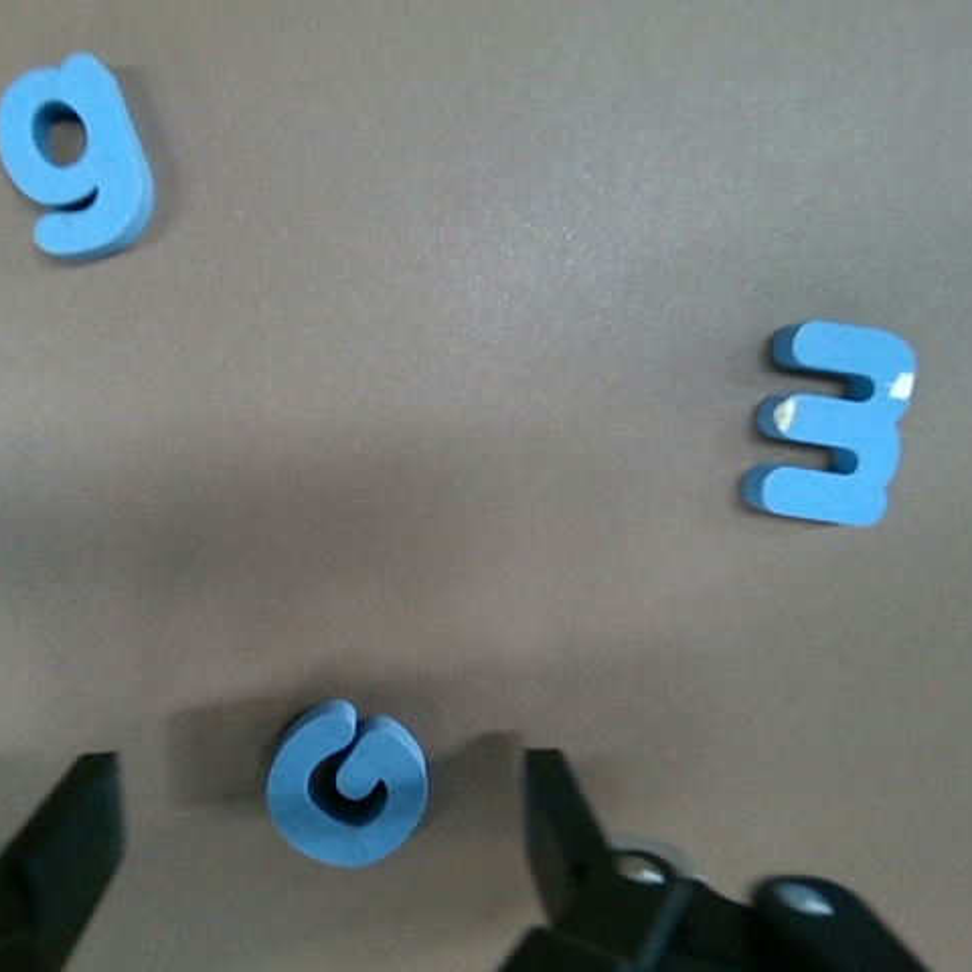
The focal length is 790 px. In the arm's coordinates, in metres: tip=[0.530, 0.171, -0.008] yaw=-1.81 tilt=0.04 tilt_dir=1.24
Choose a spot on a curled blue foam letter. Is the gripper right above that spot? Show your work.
Curled blue foam letter: at (345, 782)
Spot straight below the gripper: (321, 774)
Error right in the image ≈ 0.005 m
Error up in the image ≈ 0.003 m
Image right, in the arm's axes = (cos(yaw), sin(yaw)) = (cos(-1.81), sin(-1.81)) = (-0.237, -0.972)
Image up, in the arm's axes = (-sin(yaw), cos(yaw)) = (0.972, -0.237)
Move = error right × image right + error up × image up = 0.005 × (-0.237, -0.972) + 0.003 × (0.972, -0.237) = (0.002, -0.006) m
New position = tip + move = (0.530, 0.171) + (0.002, -0.006) = (0.532, 0.165) m
Distance to move = √(0.002² + (-0.006)²) = 0.006 m
Lined up (within 0.02 m)? 0.006 < 0.02, so yes
